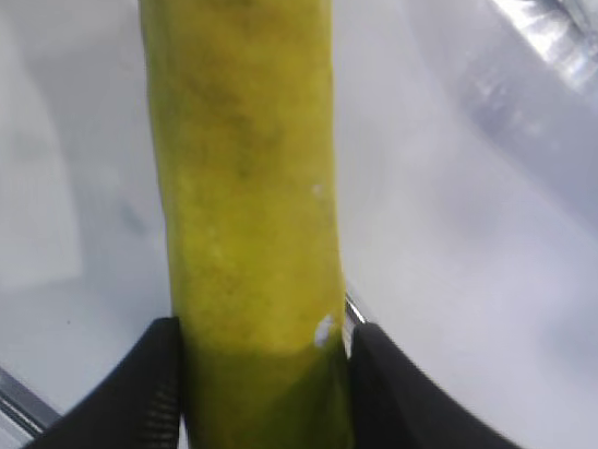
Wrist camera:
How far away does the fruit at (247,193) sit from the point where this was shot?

9.7 cm

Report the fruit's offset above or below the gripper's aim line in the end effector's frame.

4.2 cm up

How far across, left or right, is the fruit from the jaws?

0.4 cm left

